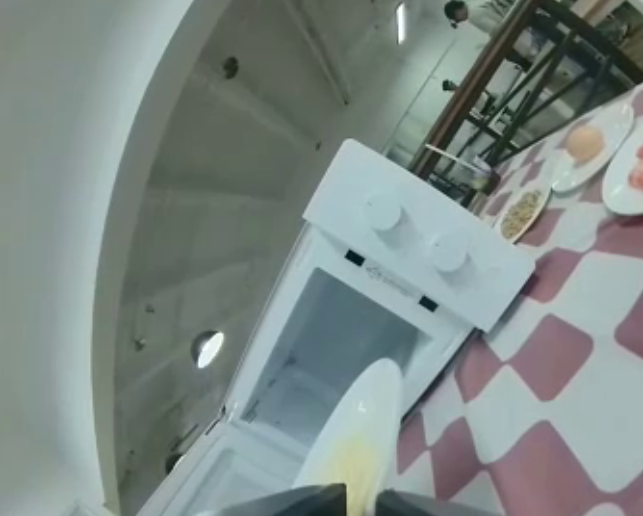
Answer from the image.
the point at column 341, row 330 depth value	60 cm.
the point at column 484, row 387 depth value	25 cm.
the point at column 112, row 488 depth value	193 cm.
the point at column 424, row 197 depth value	28 cm.
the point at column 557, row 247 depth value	27 cm.
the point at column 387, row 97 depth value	387 cm.
